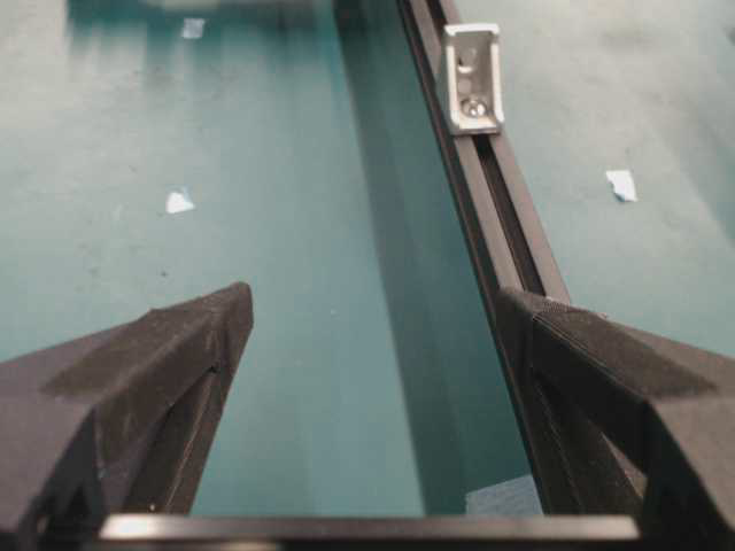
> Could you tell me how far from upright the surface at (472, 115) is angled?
approximately 85 degrees
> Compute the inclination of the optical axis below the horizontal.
approximately 49 degrees
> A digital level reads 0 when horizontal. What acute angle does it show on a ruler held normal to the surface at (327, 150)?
approximately 90 degrees
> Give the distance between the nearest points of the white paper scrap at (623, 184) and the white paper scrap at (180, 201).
approximately 16.8 cm
